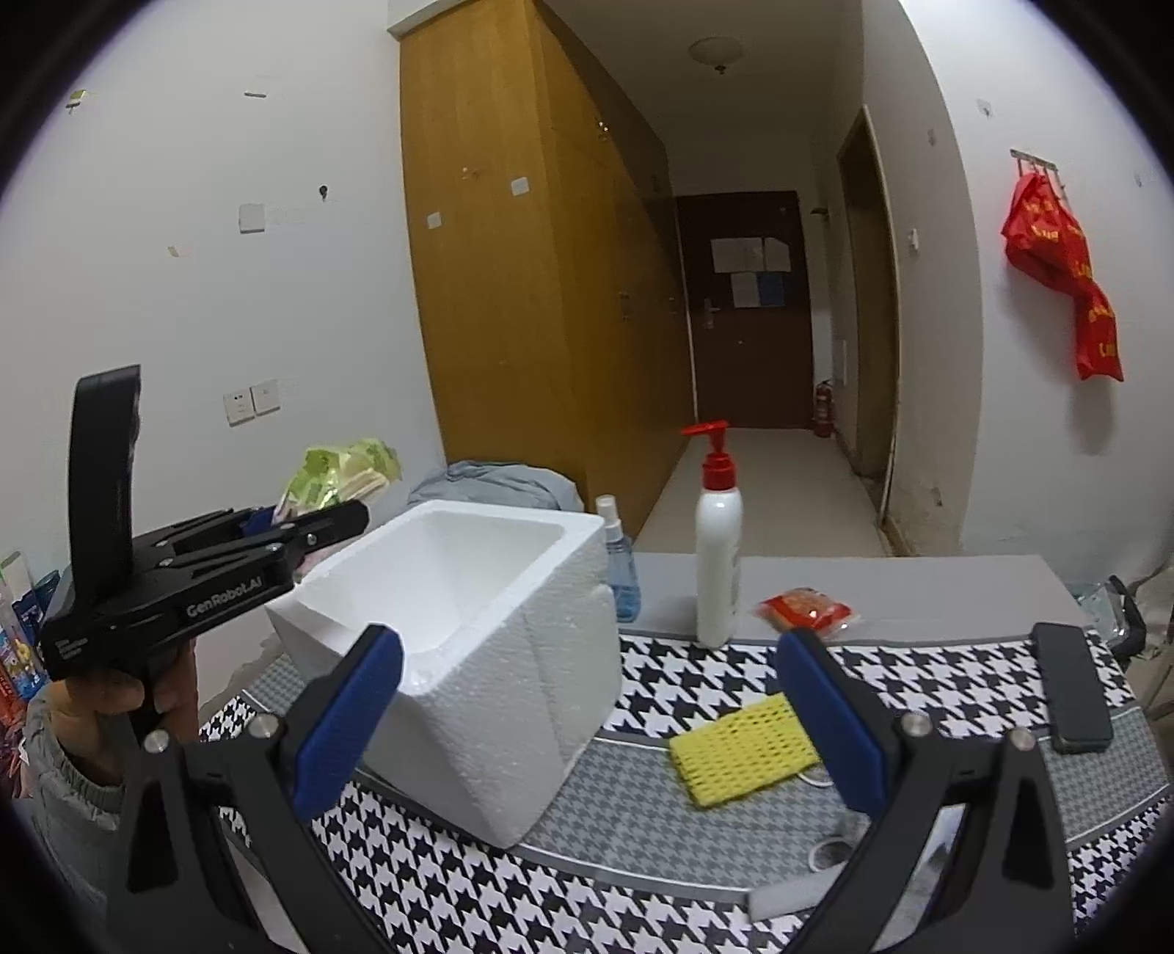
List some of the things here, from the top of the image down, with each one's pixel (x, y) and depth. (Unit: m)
wooden wardrobe: [541, 212], 1.209 m
brown door: [866, 213], 1.795 m
brown door: [744, 257], 3.132 m
red fire extinguisher: [824, 412], 3.213 m
grey cloth: [511, 484], 1.480 m
white pump bottle: [719, 508], 0.343 m
blue spray bottle: [621, 575], 0.433 m
red snack packet: [808, 607], 0.375 m
white styrofoam box: [503, 618], 0.205 m
yellow sponge cloth: [763, 743], 0.260 m

